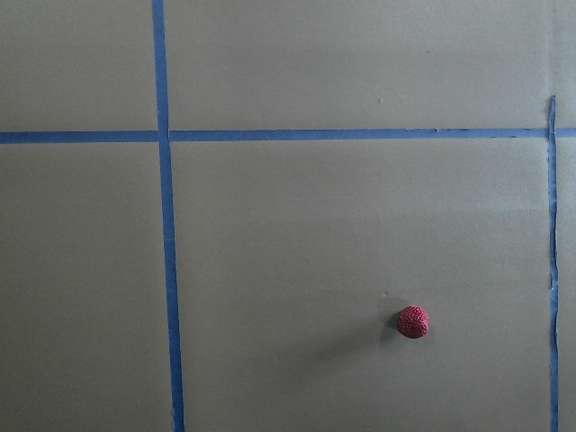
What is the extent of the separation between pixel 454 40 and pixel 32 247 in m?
0.44

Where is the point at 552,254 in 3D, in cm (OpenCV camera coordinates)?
(28.4, 3.9, 45.0)

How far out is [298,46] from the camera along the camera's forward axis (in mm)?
390

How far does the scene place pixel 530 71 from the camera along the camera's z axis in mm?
437

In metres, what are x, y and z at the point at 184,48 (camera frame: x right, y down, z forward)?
(-0.093, -0.151, 0.371)

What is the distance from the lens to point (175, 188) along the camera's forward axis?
374 mm

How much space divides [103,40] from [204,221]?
0.585 feet

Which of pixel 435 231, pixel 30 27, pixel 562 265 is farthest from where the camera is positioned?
pixel 562 265

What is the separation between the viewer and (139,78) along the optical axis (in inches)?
14.39

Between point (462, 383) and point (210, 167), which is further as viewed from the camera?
point (462, 383)

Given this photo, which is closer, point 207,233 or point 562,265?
point 207,233

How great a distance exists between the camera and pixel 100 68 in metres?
0.36

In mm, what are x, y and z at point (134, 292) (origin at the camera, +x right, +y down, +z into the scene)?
(-136, 65, 370)

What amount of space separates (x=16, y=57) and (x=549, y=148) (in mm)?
518

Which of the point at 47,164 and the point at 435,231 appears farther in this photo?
the point at 435,231

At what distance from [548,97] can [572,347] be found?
10.77 inches

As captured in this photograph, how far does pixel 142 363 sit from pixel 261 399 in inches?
4.50

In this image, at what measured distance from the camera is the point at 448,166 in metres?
0.42

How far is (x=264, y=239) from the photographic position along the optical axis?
390 mm

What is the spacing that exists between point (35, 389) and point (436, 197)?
0.41 m

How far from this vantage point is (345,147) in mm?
402

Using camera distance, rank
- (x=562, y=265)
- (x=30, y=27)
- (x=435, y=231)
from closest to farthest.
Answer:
(x=30, y=27)
(x=435, y=231)
(x=562, y=265)

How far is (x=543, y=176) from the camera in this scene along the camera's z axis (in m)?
0.45
